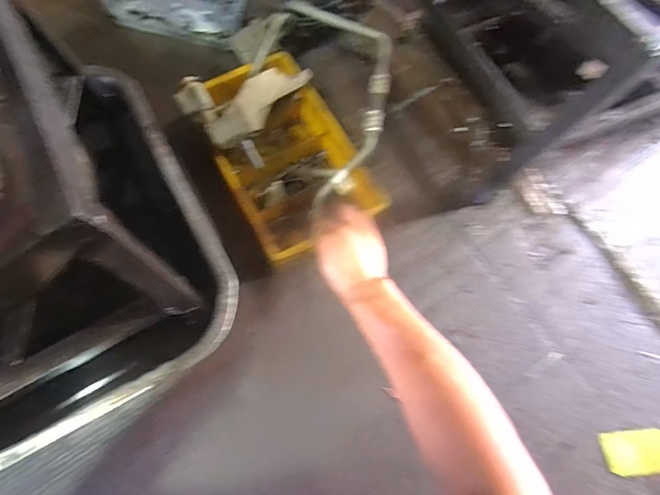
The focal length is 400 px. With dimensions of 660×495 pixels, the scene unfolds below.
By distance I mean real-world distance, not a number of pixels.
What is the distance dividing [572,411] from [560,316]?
0.139m

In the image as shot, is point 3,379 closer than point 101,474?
Yes

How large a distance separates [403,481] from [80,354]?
46.2 centimetres

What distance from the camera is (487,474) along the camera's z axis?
31.3 centimetres

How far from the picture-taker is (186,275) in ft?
3.045

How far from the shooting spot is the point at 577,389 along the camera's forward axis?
2.090 ft

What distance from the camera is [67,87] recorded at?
535 millimetres

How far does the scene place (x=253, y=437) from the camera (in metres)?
0.587

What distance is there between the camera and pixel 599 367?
656 millimetres

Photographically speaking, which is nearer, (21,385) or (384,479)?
(21,385)

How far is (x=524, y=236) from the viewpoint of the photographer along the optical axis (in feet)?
2.370

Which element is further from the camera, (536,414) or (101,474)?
(536,414)

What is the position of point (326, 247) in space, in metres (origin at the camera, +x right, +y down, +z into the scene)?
(-0.007, -0.001, 0.515)

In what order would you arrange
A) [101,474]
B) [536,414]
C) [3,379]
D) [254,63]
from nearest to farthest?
[3,379], [101,474], [536,414], [254,63]

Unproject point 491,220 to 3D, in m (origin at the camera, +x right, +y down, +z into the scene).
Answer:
(0.276, -0.049, 0.733)

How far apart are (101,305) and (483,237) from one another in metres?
0.610

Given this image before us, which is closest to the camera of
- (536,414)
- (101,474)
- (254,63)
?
(101,474)

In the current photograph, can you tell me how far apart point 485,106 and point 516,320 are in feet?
1.277

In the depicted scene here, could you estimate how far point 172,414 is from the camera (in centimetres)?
58.2

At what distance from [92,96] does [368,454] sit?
2.357 feet

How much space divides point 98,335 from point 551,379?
2.094 feet

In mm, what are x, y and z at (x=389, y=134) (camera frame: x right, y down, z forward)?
(107, -210, 757)

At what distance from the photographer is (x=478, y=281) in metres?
0.680
